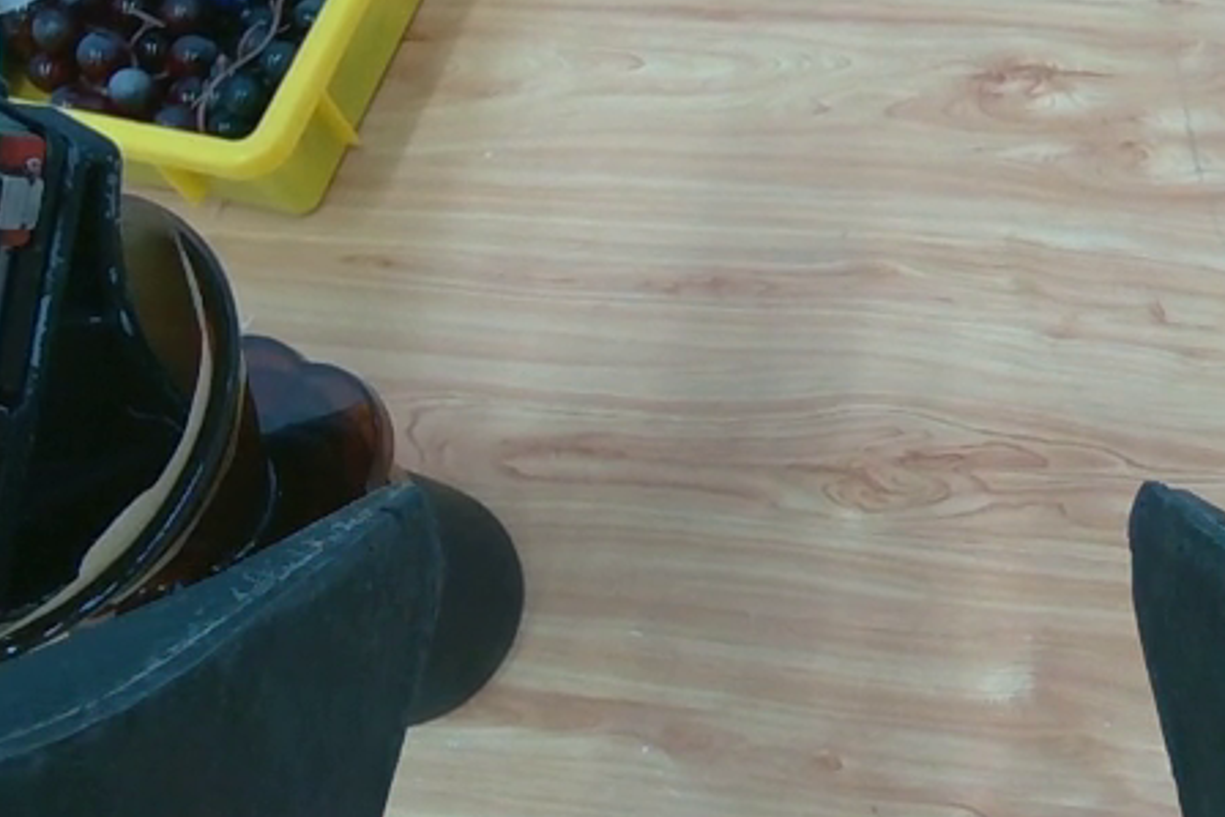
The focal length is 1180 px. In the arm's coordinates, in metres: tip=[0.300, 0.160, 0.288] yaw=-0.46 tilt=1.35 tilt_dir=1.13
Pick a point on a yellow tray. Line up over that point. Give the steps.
Yellow tray: at (269, 170)
Going straight down, the gripper lands at: (853, 797)
Error right in the picture ≈ -0.222 m
Error up in the picture ≈ 0.230 m
Picture right, in the arm's axes = (cos(yaw), sin(yaw)) = (cos(-0.46), sin(-0.46)) = (0.896, -0.444)
Picture up, in the arm's axes = (-sin(yaw), cos(yaw)) = (0.444, 0.896)
Move = error right × picture right + error up × picture up = -0.222 × (0.896, -0.444) + 0.230 × (0.444, 0.896) = (-0.097, 0.305) m
Goal = tip + move = (0.300, 0.160) + (-0.097, 0.305) = (0.203, 0.465) m
Distance to move = √((-0.097)² + 0.305²) = 0.320 m
Already lined up (within 0.02 m)? 0.320 ≥ 0.02, so no
